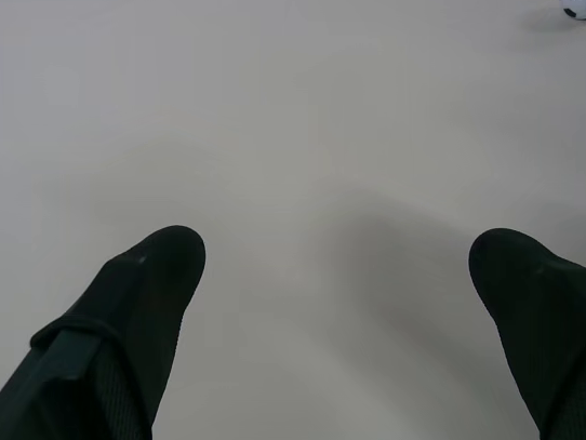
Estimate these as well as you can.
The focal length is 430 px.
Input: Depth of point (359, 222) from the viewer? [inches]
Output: around 6.2 in
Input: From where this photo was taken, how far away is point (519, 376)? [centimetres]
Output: around 8.0 cm
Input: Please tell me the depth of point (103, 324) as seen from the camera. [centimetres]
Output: around 6.2 cm
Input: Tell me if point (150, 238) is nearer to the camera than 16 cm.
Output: yes
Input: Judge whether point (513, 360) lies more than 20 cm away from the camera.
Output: no
